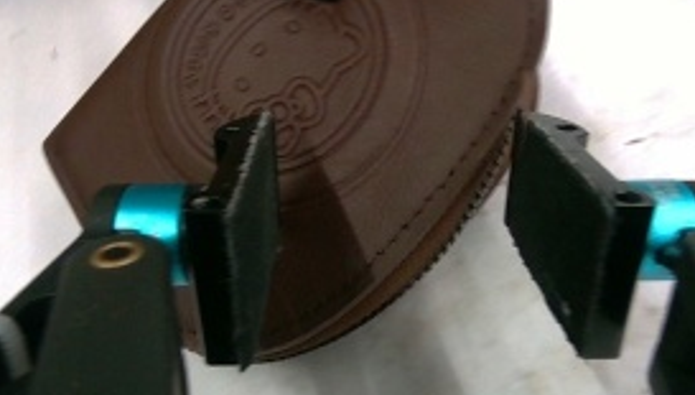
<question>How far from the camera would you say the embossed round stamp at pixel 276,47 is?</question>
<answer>around 4.6in</answer>
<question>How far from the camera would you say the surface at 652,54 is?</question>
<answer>around 5.7in</answer>
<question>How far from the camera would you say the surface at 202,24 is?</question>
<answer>around 5.1in</answer>
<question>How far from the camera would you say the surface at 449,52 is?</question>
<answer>around 3.9in</answer>
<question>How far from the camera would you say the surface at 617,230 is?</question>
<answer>around 2.8in</answer>
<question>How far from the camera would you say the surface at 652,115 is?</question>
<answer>around 5.4in</answer>
